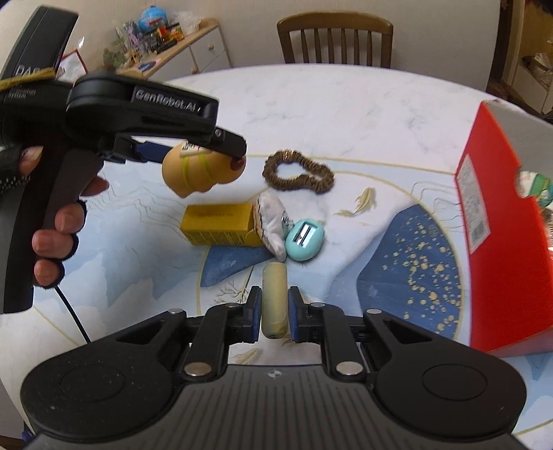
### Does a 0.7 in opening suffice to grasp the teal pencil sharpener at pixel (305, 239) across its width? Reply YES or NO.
NO

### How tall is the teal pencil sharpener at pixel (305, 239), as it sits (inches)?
The teal pencil sharpener at pixel (305, 239) rises 0.8 in from the table.

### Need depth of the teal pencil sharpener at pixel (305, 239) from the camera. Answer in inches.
Seen from the camera, the teal pencil sharpener at pixel (305, 239) lies at a depth of 8.7 in.

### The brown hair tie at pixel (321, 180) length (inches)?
The estimated length of the brown hair tie at pixel (321, 180) is 3.1 in.

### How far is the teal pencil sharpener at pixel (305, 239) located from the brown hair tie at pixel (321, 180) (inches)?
Measured point to point, the teal pencil sharpener at pixel (305, 239) and the brown hair tie at pixel (321, 180) are 3.1 in apart.

